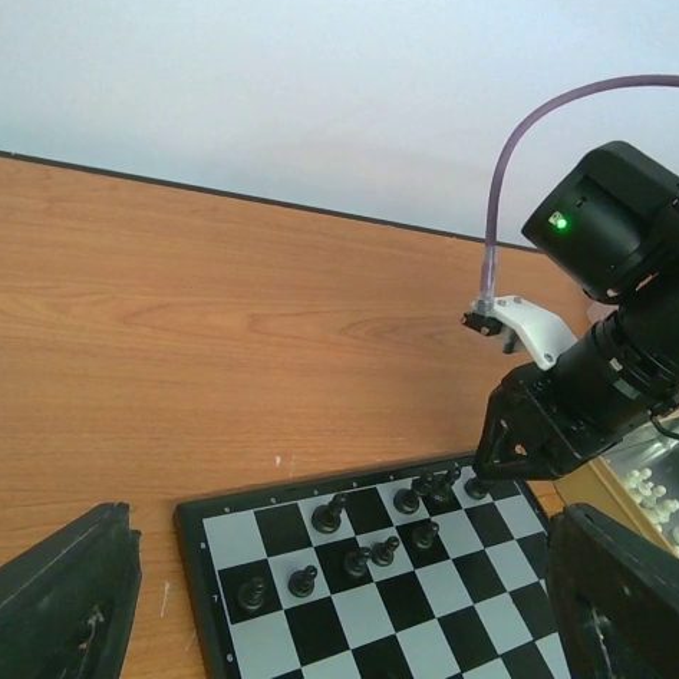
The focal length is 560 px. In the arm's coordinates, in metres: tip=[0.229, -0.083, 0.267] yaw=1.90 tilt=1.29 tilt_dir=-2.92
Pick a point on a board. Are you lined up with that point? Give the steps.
Board: at (458, 607)
Where the gripper would land if lowered vertically: below the picture
Error right in the picture ≈ 0.169 m
Error up in the picture ≈ 0.104 m
Picture right, in the arm's axes = (cos(yaw), sin(yaw)) = (cos(1.90), sin(1.90)) = (-0.323, 0.946)
Picture up, in the arm's axes = (-sin(yaw), cos(yaw)) = (-0.946, -0.323)
Move = error right * picture right + error up * picture up = 0.169 * (-0.323, 0.946) + 0.104 * (-0.946, -0.323) = (-0.153, 0.126) m
Goal = tip + move = (0.229, -0.083) + (-0.153, 0.126) = (0.076, 0.043) m
Length of the move = sqrt((-0.153)^2 + 0.126^2) = 0.198 m
Lined up (within 0.02 m)? 0.198 >= 0.02, so no
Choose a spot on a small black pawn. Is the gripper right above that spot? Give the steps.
Small black pawn: at (385, 550)
Where the gripper would land if lowered vertically: below the picture
Error right in the picture ≈ 0.114 m
Error up in the picture ≈ 0.129 m
Picture right, in the arm's axes = (cos(yaw), sin(yaw)) = (cos(1.90), sin(1.90)) = (-0.323, 0.946)
Picture up, in the arm's axes = (-sin(yaw), cos(yaw)) = (-0.946, -0.323)
Move = error right * picture right + error up * picture up = 0.114 * (-0.323, 0.946) + 0.129 * (-0.946, -0.323) = (-0.159, 0.066) m
Goal = tip + move = (0.229, -0.083) + (-0.159, 0.066) = (0.070, -0.017) m
Length of the move = sqrt((-0.159)^2 + 0.066^2) = 0.172 m
Lined up (within 0.02 m)? 0.172 >= 0.02, so no
